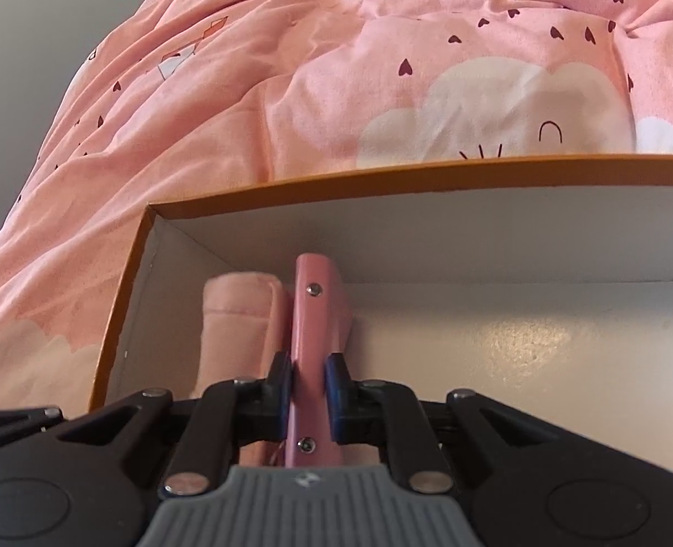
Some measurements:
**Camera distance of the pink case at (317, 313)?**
15.3 centimetres.

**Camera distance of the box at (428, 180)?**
15.0 centimetres.

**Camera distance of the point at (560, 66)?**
22.3 centimetres.

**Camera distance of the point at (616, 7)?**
23.5 centimetres.

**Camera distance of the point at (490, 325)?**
22.6 centimetres.

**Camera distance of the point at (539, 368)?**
20.6 centimetres.

